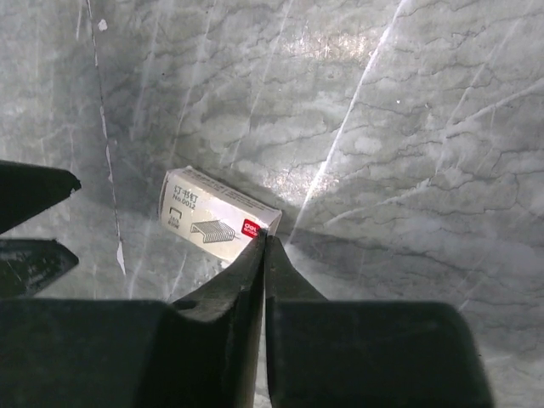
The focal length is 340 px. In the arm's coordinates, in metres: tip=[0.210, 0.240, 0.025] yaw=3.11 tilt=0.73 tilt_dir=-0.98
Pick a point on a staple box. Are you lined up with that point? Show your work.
Staple box: at (201, 210)
Where the gripper would land if lowered straight down: (280, 233)
Gap right in the picture ≈ -0.030 m
Gap up in the picture ≈ 0.012 m
Picture right, in the arm's axes = (cos(yaw), sin(yaw)) = (cos(3.11), sin(3.11)) = (-1.000, 0.032)
Picture up, in the arm's axes = (-sin(yaw), cos(yaw)) = (-0.032, -1.000)
Move = gap right * picture right + gap up * picture up = -0.030 * (-1.000, 0.032) + 0.012 * (-0.032, -1.000) = (0.030, -0.013) m
Target = tip + move = (0.210, 0.240) + (0.030, -0.013) = (0.240, 0.227) m
Distance to move = sqrt(0.030^2 + (-0.013)^2) = 0.033 m
Lined up (within 0.02 m)? 0.033 >= 0.02, so no
